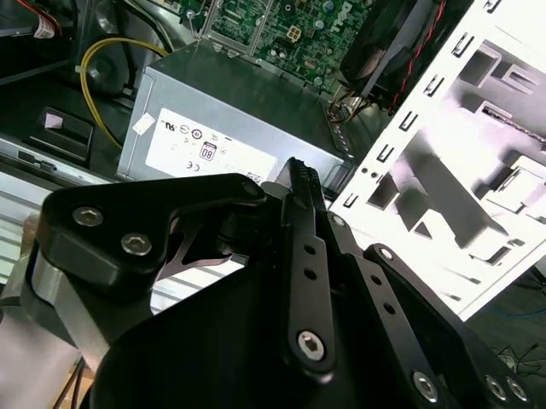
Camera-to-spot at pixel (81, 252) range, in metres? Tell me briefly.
Its depth is about 0.069 m.

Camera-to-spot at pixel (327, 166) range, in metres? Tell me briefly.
Its depth is about 0.222 m.

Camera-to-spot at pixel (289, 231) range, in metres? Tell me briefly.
Its depth is about 0.097 m.

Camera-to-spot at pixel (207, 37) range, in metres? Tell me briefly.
Its depth is about 0.312 m.

